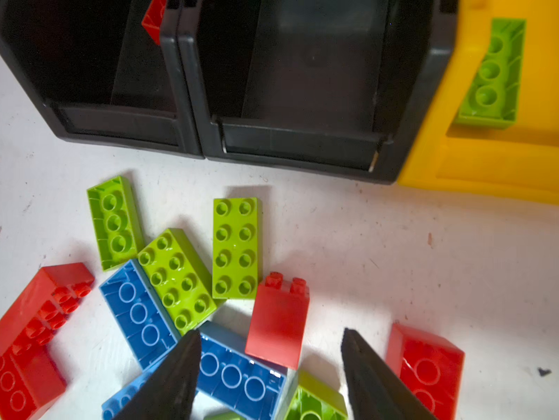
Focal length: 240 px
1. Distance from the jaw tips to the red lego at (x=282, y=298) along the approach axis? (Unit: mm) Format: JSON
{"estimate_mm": 40}
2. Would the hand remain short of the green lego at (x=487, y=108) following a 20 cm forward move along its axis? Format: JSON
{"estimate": false}
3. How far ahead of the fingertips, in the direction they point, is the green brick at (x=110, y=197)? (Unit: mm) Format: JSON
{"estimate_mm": 114}
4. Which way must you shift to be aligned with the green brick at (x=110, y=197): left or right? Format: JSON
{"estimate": "left"}
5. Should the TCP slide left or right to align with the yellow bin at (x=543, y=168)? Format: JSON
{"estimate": "right"}
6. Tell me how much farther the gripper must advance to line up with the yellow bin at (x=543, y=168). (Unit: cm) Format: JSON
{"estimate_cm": 4.8}
